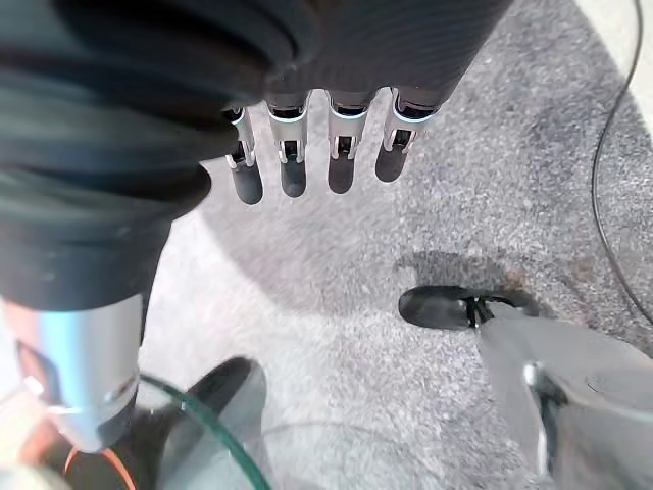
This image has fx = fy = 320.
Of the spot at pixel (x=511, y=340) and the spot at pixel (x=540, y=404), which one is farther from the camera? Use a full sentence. In terms of distance to the camera, between the spot at pixel (x=540, y=404) and the spot at pixel (x=511, y=340) the larger belongs to the spot at pixel (x=511, y=340).
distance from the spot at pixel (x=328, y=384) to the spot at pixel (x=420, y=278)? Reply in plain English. Straight-line distance, the spot at pixel (x=328, y=384) to the spot at pixel (x=420, y=278): 263 millimetres.
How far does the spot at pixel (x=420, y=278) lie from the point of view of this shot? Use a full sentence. Along the camera's viewing axis, the spot at pixel (x=420, y=278) is 560 millimetres out.
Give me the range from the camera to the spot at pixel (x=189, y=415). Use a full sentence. The spot at pixel (x=189, y=415) has a depth from the camera of 242 millimetres.
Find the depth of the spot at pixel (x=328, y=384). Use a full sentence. The depth of the spot at pixel (x=328, y=384) is 610 millimetres.
